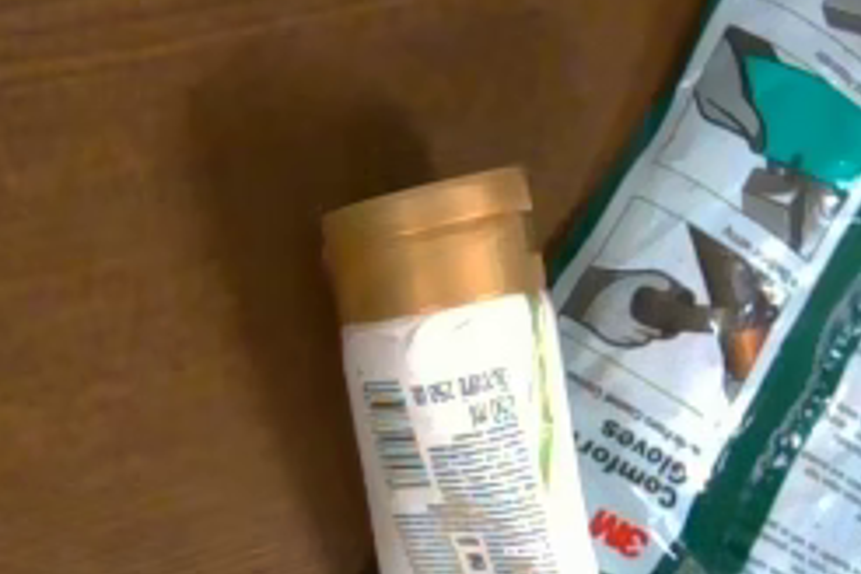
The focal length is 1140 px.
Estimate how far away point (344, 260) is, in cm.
24.6
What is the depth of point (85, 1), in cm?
26.8
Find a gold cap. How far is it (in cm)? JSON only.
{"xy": [428, 250], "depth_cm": 23.9}
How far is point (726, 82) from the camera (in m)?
0.279
